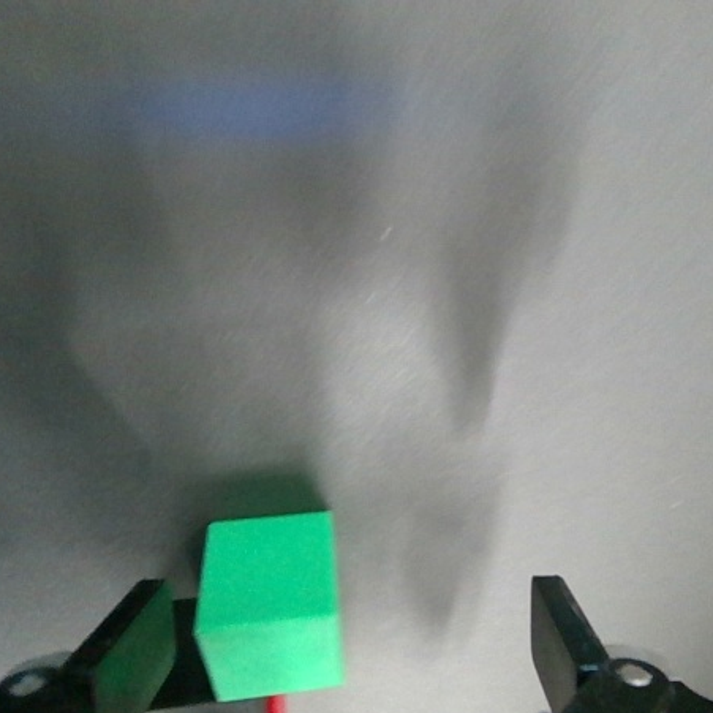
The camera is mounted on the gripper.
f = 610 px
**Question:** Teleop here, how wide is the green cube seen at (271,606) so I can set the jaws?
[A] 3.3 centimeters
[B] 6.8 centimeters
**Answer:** A

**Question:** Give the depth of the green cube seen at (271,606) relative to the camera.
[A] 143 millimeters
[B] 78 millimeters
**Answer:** A

